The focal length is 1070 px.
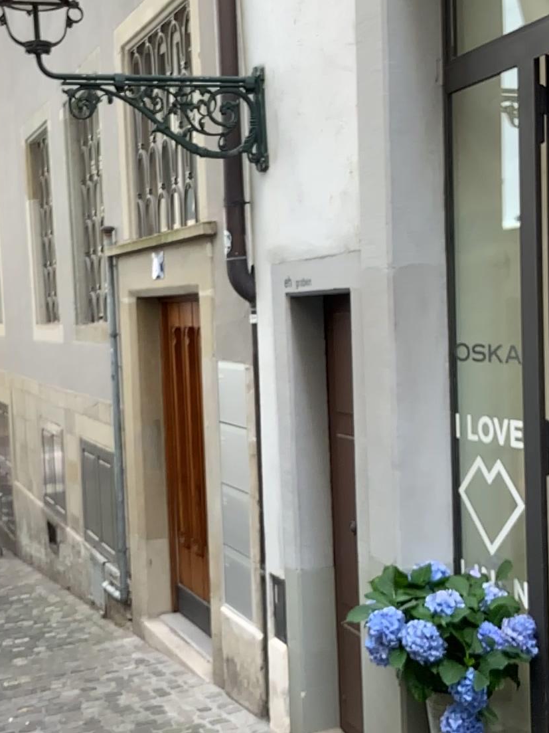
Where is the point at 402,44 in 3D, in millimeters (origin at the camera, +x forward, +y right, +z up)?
(3648, 432, 1089)

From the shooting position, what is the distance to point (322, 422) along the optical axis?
15.1 ft

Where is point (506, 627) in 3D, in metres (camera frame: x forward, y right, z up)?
(3.42, 0.74, -0.83)

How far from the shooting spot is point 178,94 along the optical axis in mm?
4565

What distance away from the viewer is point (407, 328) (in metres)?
3.69

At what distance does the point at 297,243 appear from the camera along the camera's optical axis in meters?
4.37

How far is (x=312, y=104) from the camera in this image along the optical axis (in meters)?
4.17

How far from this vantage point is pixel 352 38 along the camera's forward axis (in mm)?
3752

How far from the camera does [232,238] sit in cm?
491

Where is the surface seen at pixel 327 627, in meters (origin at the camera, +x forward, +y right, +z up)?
(4.64, 0.23, -1.13)

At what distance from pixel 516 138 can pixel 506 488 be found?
4.00 ft

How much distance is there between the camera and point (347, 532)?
15.0 ft

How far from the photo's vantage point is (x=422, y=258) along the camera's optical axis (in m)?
3.72
